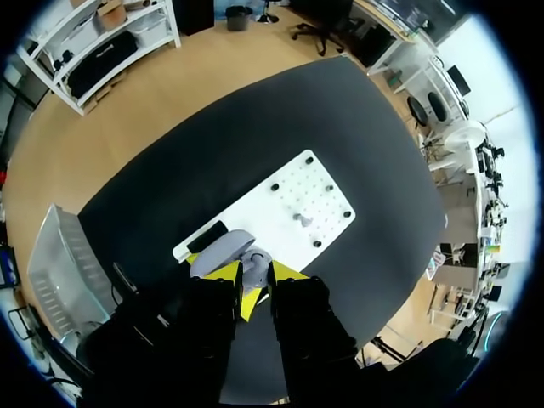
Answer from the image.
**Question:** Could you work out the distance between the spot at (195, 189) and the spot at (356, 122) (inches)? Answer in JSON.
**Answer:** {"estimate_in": 14.7}

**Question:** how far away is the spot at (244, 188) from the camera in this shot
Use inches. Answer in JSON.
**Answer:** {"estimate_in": 11.6}

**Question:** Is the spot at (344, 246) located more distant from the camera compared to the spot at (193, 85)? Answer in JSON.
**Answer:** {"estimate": false}

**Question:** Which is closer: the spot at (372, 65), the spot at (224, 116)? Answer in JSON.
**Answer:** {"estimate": "spot at (224, 116)"}

